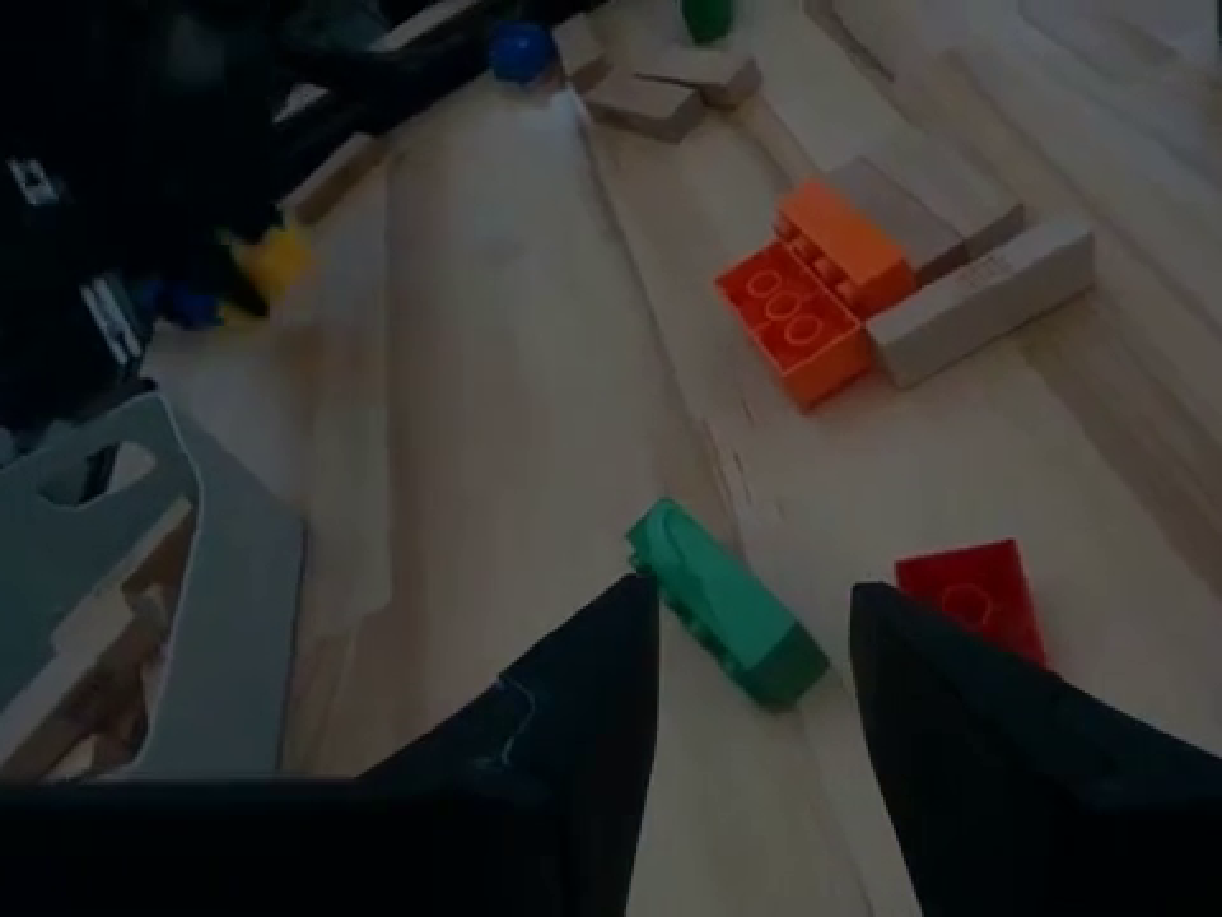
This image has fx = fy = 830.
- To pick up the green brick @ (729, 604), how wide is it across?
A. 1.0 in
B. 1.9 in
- A
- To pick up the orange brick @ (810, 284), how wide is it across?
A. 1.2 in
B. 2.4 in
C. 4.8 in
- A
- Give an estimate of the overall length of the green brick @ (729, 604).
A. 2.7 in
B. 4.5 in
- A
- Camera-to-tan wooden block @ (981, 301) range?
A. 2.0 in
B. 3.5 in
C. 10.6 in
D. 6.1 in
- C
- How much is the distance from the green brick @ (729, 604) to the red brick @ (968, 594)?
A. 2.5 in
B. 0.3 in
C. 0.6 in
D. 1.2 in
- A
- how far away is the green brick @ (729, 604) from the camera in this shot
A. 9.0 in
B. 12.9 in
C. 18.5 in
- A
